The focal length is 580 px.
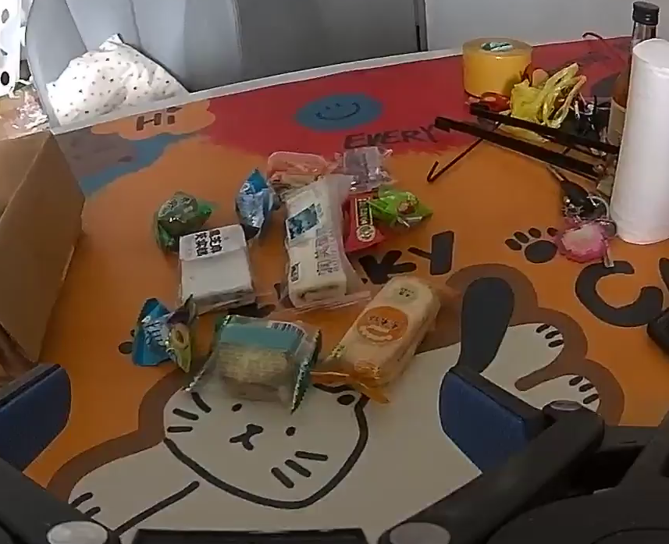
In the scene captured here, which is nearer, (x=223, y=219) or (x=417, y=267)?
(x=417, y=267)

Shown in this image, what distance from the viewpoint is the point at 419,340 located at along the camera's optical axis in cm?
36.6

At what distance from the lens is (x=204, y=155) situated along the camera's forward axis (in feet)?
1.937

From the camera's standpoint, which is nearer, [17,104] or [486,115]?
[486,115]

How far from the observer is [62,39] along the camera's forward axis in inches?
42.90

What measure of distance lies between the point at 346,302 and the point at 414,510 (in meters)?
0.151

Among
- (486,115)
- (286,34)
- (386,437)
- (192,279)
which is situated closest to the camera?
(386,437)

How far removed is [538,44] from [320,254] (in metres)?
0.548

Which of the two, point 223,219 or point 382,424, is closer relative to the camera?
point 382,424

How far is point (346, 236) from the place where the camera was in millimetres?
446

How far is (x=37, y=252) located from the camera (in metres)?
0.393

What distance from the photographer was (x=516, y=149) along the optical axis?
0.529 metres

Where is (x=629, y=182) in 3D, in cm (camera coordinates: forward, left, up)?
(39.9, -22.6, 6.3)

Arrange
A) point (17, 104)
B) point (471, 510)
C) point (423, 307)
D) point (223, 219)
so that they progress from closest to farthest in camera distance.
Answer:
point (471, 510), point (423, 307), point (223, 219), point (17, 104)

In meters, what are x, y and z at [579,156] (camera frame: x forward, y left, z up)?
(0.515, -0.237, 0.105)

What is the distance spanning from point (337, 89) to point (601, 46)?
1.322 feet

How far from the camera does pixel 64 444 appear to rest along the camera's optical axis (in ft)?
1.092

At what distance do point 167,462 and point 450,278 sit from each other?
0.231 m

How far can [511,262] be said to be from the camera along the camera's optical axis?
42.3 cm

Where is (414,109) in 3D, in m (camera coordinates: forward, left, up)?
(0.623, -0.091, 0.177)

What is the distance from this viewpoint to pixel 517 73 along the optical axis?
23.50 inches

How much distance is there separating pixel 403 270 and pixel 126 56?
3.088 feet

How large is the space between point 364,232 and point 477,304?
103 millimetres
